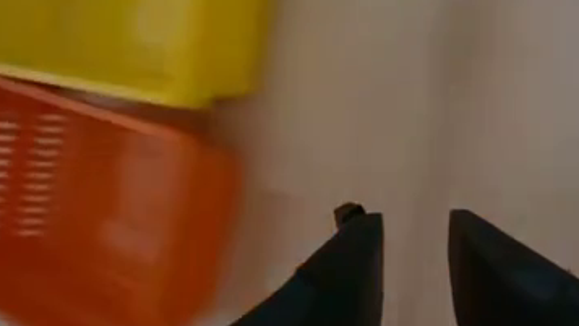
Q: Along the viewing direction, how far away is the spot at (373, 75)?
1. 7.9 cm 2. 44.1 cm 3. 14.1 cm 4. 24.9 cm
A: 4
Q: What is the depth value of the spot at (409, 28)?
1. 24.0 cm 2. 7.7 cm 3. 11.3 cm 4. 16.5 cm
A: 1
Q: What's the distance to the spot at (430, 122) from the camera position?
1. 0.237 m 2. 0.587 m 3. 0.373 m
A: 1
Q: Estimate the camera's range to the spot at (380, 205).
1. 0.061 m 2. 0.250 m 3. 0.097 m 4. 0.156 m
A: 2
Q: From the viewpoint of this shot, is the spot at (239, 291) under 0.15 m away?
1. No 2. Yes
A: 1
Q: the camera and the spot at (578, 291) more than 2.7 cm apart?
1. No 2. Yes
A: 2
